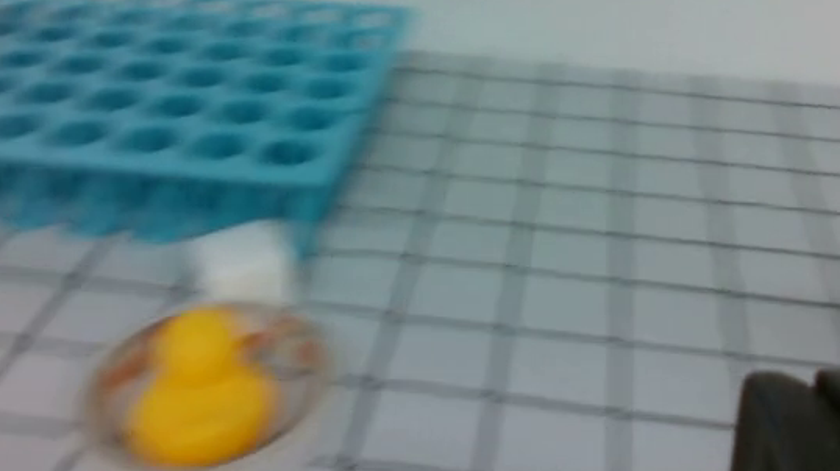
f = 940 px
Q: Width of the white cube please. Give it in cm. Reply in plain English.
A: Around 4.0 cm across.
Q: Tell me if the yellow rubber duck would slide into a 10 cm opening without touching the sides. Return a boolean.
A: true
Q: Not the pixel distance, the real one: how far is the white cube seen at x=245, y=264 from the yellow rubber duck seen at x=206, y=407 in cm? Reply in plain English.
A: Looks like 7.5 cm.
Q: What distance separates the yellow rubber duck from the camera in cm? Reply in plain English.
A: Roughly 31.2 cm.
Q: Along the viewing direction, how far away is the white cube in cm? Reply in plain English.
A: I'd say 37.5 cm.
